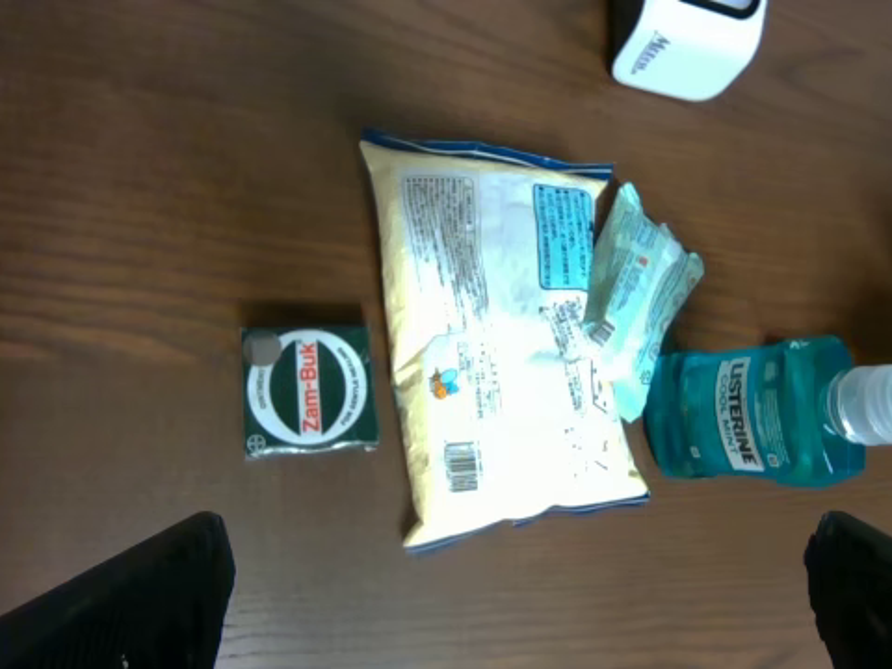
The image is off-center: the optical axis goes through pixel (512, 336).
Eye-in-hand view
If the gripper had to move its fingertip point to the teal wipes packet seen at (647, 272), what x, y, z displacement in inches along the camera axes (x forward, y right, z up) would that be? (10.4, 3.2, 2.8)
